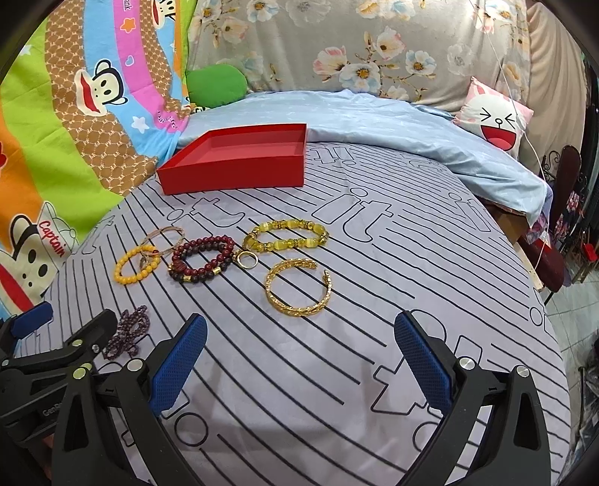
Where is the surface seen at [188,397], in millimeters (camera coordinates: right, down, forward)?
(-79, 103, 126)

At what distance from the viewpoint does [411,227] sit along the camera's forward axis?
0.261m

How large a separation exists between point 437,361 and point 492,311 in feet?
0.557

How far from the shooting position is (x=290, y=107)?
2.410ft

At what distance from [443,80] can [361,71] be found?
0.456 m

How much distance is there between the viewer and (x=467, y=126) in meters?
0.767

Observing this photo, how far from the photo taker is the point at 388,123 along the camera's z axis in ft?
1.960

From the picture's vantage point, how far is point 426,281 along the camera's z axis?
19.9 cm

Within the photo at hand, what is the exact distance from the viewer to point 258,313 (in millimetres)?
183

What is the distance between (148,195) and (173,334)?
0.989ft

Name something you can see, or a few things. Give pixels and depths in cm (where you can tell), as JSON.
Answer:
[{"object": "folded light blue quilt", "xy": [393, 123], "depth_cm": 59.8}, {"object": "pale yellow stone bracelet", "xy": [286, 235]}, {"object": "white cartoon cushion", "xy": [493, 119]}, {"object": "dark red bead bracelet", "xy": [202, 259]}, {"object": "floral pillow", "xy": [356, 45]}, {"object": "purple bead strand", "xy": [127, 330]}]

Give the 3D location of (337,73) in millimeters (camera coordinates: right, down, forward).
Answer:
(192, -940, 944)

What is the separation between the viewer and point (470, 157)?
0.445 meters

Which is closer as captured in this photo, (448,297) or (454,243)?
(448,297)

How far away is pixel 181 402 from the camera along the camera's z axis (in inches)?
4.82

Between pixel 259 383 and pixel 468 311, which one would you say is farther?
pixel 468 311

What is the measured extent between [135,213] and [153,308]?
8.39 inches

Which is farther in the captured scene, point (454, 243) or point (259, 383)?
point (454, 243)
